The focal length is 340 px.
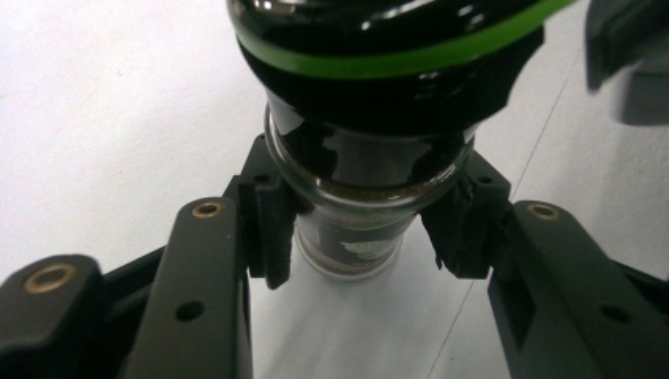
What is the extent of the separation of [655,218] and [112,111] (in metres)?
0.250

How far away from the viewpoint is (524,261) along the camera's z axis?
0.153 ft

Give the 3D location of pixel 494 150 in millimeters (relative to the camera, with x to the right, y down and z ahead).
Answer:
(74, -18, 158)

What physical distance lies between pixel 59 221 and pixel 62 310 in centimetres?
13.4

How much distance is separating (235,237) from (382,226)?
0.099 feet

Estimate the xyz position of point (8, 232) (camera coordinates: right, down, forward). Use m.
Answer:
(-0.132, 0.017, 0.138)

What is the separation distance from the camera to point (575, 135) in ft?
0.532

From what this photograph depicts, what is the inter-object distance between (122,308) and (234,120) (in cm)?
12.8

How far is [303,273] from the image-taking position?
133 mm

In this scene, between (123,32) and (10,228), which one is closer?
(10,228)

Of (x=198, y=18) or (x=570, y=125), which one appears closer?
(x=570, y=125)

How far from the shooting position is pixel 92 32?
0.615 ft

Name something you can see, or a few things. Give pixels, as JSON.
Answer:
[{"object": "small glass jar", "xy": [358, 185]}]

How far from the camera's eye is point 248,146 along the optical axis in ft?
0.517

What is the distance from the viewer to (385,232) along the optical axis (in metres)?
0.074

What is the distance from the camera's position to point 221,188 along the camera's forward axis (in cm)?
14.8

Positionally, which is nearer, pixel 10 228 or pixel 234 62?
pixel 10 228

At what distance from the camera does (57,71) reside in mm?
175
